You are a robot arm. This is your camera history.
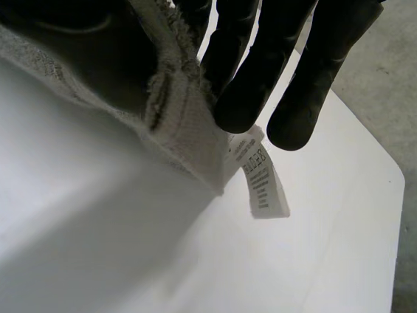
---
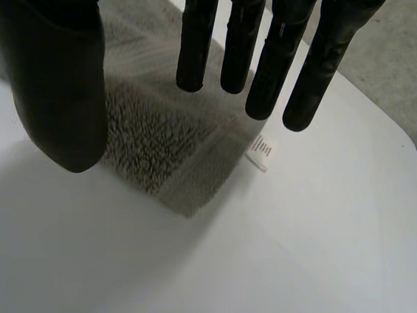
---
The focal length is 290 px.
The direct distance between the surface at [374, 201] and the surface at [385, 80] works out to 396 millimeters.
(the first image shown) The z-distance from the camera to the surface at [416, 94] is 638 millimeters.
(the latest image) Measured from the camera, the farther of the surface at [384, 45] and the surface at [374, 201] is the surface at [384, 45].
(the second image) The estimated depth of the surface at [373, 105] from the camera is 593 millimeters.
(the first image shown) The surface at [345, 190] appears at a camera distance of 498 millimeters.
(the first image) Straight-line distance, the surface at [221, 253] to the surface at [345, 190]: 299 millimeters.
